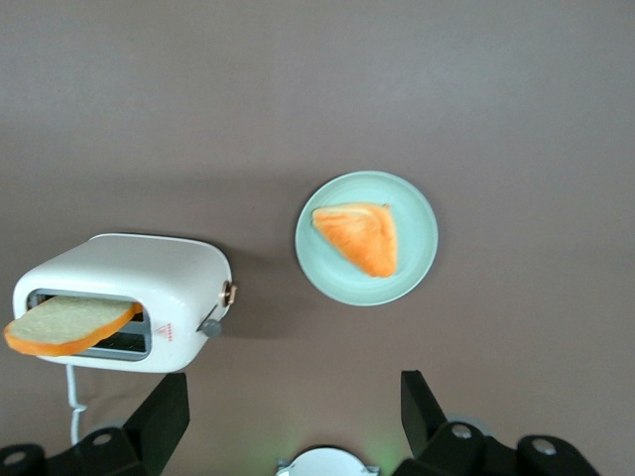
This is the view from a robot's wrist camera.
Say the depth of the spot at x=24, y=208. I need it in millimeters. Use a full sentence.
Relative to the camera, the spot at x=24, y=208 sits at a depth of 588 mm.

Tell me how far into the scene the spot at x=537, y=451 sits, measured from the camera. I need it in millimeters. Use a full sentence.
The spot at x=537, y=451 sits 87 mm from the camera.

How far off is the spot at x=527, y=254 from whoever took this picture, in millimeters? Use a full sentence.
The picture puts the spot at x=527, y=254 at a depth of 562 mm.

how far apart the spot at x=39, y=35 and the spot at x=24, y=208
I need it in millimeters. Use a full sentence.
distance from the spot at x=39, y=35 to the spot at x=24, y=208 is roughly 254 mm

